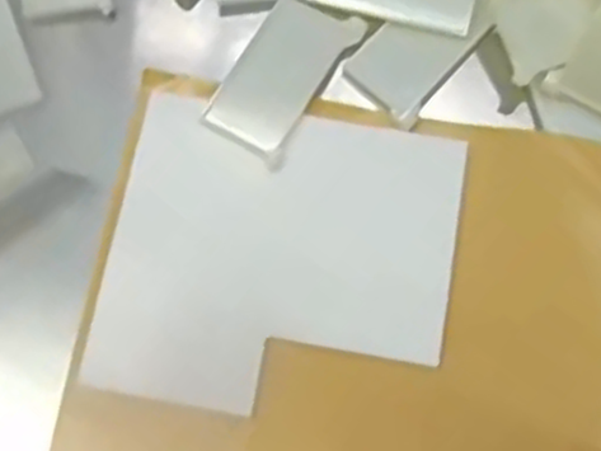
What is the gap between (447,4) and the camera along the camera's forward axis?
393mm

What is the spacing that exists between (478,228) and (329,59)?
9.5cm

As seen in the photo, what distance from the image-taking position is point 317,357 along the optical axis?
1.171ft

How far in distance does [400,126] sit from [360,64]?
33mm

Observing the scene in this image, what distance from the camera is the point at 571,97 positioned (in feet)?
1.279

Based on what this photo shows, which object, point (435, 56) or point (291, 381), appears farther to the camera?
point (435, 56)

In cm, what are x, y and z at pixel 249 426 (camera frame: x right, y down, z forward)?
(-1.9, 7.5, 34.7)

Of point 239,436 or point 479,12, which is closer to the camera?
point 239,436

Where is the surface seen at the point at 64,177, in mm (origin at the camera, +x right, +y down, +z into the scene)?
(-99, -20, 388)

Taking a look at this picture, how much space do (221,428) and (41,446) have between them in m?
0.068

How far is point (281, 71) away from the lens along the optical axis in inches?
15.37

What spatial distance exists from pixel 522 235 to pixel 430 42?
0.299 ft

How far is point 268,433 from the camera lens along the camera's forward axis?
13.63 inches

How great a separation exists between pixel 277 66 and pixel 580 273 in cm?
15.0

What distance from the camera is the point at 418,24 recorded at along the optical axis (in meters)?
0.396

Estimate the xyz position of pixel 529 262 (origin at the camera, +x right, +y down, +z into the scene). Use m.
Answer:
(0.092, 0.015, 0.372)

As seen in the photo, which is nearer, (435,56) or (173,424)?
(173,424)

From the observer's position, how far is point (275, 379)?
0.353 metres

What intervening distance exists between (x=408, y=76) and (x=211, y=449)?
173 mm

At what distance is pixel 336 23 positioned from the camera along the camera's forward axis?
398 millimetres

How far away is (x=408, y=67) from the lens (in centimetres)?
39.4
